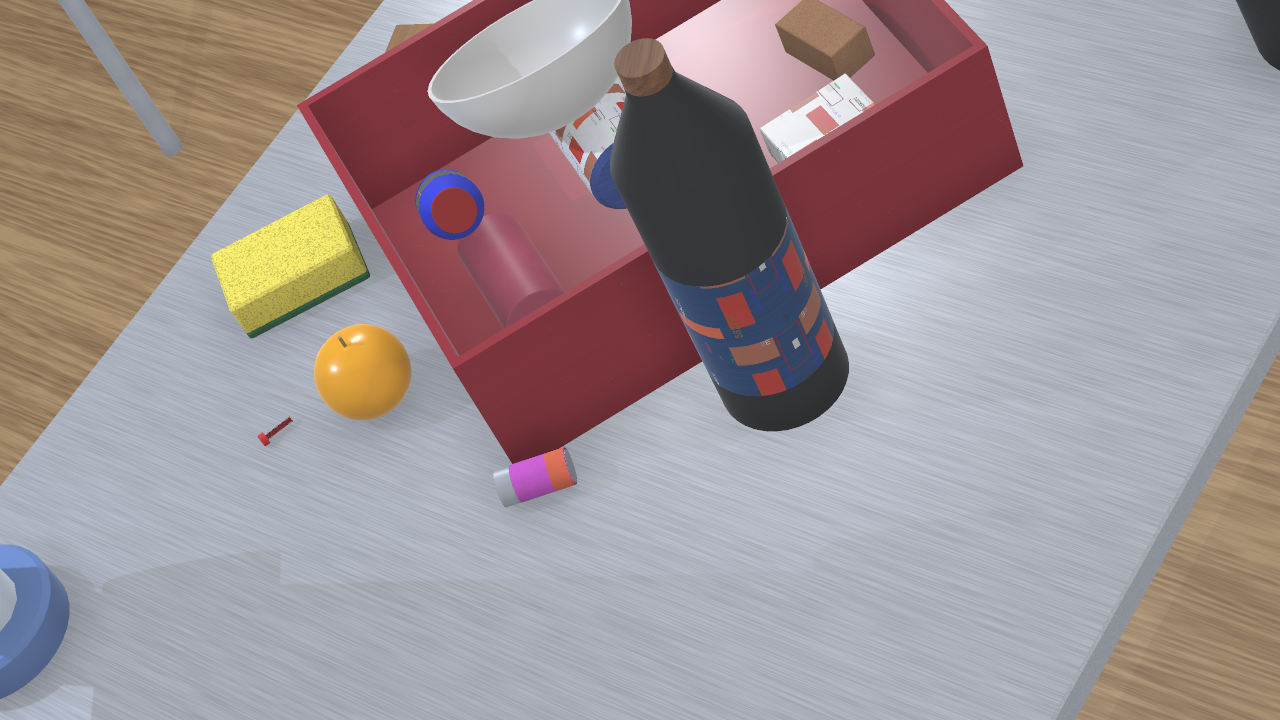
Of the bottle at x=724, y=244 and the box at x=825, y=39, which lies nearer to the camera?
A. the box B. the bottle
B. the bottle
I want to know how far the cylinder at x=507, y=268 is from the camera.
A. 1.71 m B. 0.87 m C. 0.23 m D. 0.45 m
A. 1.71 m
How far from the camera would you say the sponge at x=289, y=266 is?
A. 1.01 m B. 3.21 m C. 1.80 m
C. 1.80 m
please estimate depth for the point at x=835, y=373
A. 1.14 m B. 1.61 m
B. 1.61 m
